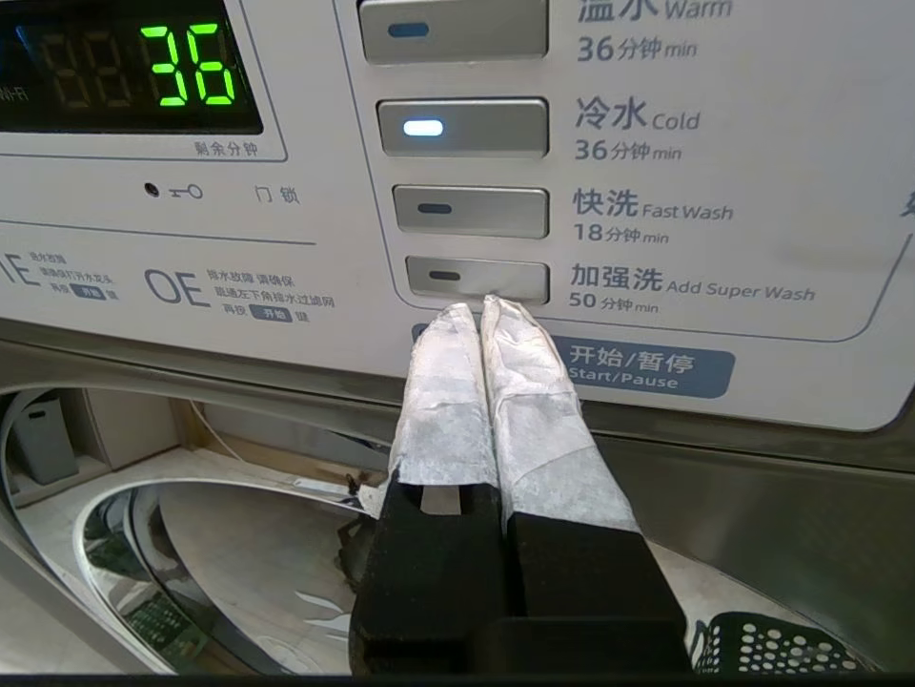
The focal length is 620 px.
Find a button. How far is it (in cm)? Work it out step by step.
Location: (414, 30)
Edges: (361, 31), (547, 31)
Apparent size = 547 − 361 = 186 px
True size ≈ 3.0 cm
Depth = focal length × true size ÷ apparent size = 620 × 3.0 ÷ 186 = 10.0 cm
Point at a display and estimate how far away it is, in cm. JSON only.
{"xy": [88, 65], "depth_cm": 12.2}
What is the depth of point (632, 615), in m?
0.068
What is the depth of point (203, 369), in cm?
18.1
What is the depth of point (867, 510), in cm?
14.5
